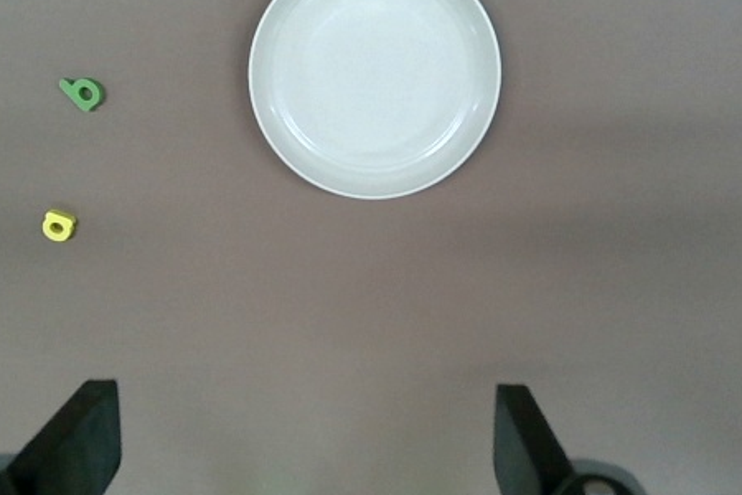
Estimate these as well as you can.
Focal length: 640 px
the beige plate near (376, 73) from fingertips, gripper axes	32 millimetres right, 93 millimetres up, 370 millimetres forward
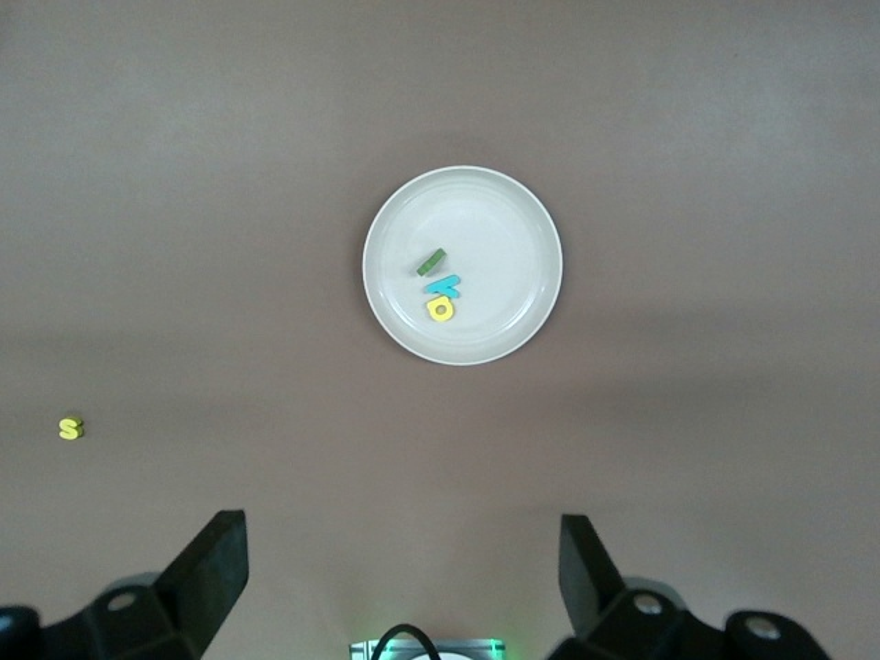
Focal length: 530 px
the beige plate near (509, 234) from fingertips, gripper axes	81 millimetres right, 114 millimetres up, 389 millimetres forward
